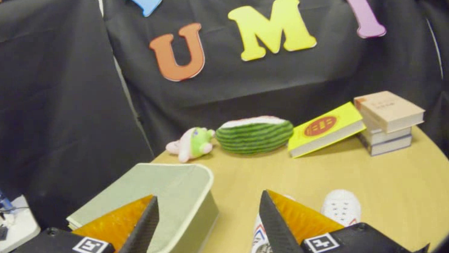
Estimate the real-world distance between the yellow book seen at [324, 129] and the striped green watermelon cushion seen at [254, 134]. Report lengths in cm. Around 25.0 centimeters
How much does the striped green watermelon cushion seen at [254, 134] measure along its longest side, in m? Around 0.284 meters
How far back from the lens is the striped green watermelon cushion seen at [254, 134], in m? Around 0.657 meters
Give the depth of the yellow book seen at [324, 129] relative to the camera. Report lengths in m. Around 0.565 meters
